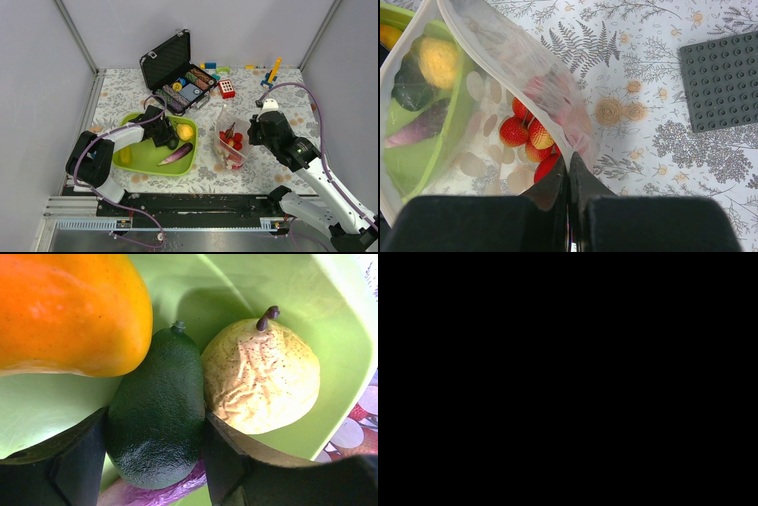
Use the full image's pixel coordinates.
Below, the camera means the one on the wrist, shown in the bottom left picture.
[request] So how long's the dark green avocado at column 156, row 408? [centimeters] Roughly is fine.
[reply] around 8 cm
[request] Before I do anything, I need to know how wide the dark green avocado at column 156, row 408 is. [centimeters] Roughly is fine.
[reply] roughly 5 cm
